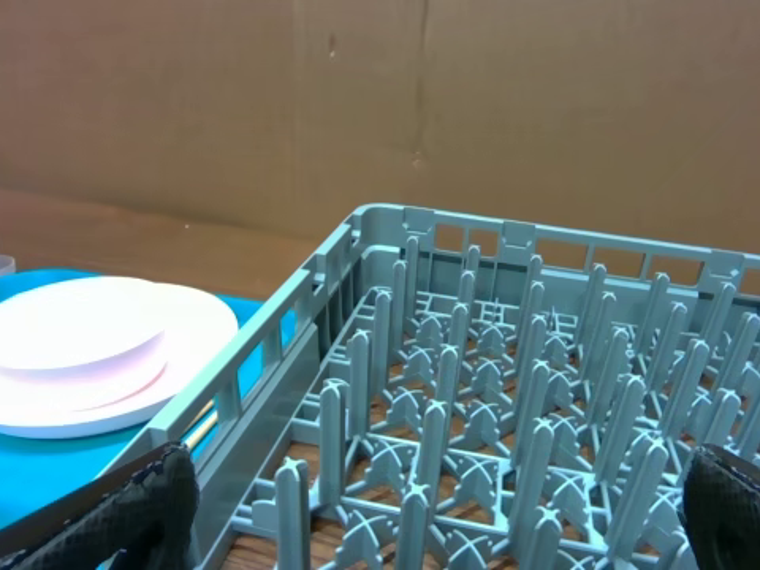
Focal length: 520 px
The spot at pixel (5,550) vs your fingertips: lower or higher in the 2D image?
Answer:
lower
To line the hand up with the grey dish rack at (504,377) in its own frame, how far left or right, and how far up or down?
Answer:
right 49 mm / down 162 mm
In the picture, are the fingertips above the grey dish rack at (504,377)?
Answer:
no
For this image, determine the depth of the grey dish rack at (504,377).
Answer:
400 mm
